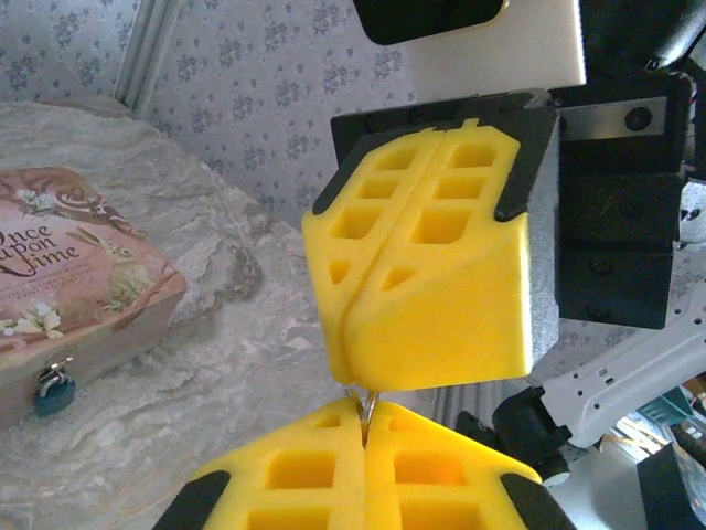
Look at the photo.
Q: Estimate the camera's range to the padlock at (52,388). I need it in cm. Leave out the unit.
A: 30.7
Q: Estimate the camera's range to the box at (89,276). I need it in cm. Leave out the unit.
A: 33.8
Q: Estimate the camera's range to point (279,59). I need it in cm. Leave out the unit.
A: 69.7
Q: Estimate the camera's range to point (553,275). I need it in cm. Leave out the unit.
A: 10.0
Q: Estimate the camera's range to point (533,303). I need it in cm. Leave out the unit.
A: 8.3
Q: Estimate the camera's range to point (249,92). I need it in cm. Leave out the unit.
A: 73.1
